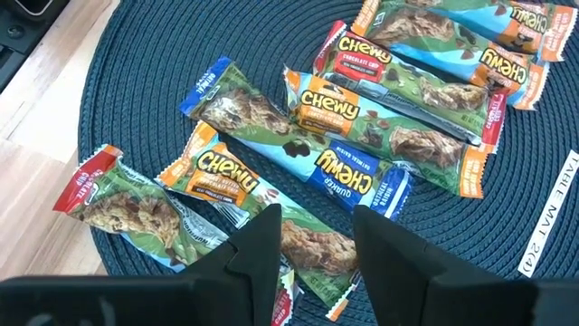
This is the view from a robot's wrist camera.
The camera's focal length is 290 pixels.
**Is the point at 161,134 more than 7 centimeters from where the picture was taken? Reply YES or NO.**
YES

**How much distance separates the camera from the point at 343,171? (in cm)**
About 16.4 centimeters.

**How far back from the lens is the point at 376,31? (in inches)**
It's 7.5 inches away.

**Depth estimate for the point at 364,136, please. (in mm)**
It's roughly 168 millimeters from the lens.

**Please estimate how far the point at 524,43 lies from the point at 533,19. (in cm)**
About 1.9 centimeters apart.

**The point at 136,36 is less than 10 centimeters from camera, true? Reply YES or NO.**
NO

